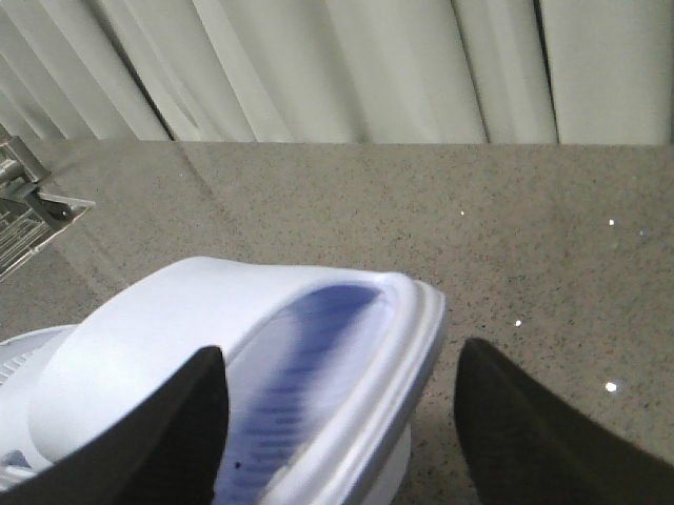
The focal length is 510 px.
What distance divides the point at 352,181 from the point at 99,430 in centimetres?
46.8

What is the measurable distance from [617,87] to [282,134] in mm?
436

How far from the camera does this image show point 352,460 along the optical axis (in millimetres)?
109

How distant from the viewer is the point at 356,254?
0.500 meters

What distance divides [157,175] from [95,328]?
2.228 feet

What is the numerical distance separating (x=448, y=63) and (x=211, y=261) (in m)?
0.404

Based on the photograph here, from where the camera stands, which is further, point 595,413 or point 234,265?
point 595,413

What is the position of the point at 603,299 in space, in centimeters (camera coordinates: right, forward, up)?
(18.4, 36.5, -4.1)

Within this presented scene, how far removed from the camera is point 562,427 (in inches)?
3.05

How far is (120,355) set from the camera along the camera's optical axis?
7.04 inches

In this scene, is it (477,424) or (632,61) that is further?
(632,61)

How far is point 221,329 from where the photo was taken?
0.554 ft

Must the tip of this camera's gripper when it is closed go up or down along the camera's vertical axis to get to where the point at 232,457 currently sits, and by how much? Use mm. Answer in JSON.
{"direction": "down", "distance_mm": 28}

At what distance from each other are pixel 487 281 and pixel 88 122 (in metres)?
0.936

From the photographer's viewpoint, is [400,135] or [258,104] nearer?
[400,135]

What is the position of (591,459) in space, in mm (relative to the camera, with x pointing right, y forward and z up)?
(33, 69, -29)

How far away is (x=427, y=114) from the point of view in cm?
59.0

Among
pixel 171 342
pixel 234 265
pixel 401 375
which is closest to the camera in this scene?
pixel 401 375

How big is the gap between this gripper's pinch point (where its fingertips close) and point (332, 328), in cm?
5.0

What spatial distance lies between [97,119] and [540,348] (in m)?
0.967

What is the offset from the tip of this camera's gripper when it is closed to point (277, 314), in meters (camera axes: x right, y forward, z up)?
(-0.021, 0.050, 0.008)

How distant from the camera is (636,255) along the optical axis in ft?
1.259

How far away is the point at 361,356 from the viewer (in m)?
0.156

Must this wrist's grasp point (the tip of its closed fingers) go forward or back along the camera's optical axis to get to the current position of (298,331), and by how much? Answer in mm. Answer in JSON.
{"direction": "forward", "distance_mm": 49}

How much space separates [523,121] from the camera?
0.530 meters

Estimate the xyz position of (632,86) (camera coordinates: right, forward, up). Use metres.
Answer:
(0.252, 0.449, 0.134)

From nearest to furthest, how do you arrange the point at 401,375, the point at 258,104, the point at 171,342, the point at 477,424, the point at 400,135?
the point at 477,424 → the point at 401,375 → the point at 171,342 → the point at 400,135 → the point at 258,104
